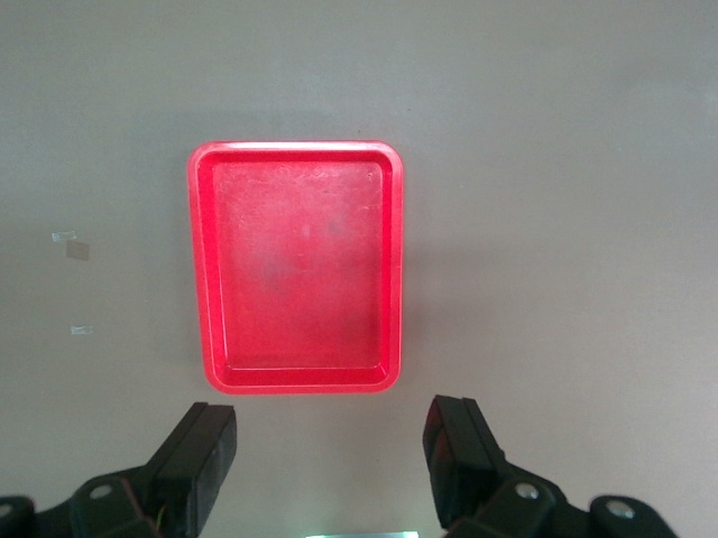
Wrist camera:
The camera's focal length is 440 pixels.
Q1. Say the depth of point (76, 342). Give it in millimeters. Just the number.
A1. 601

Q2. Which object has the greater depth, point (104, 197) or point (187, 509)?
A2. point (104, 197)

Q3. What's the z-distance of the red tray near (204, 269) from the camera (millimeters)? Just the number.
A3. 558

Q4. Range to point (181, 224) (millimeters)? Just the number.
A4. 570

